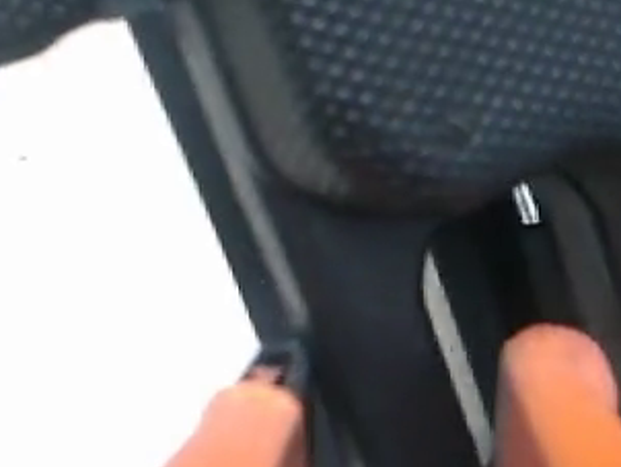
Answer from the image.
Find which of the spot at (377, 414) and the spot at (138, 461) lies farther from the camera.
the spot at (138, 461)
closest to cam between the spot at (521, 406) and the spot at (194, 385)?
the spot at (521, 406)
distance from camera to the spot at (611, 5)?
10.4cm
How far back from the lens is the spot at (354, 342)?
11.1cm
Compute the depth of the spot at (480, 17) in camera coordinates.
9.9cm
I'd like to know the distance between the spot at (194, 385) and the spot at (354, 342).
11.1cm
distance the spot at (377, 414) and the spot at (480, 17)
4.4cm
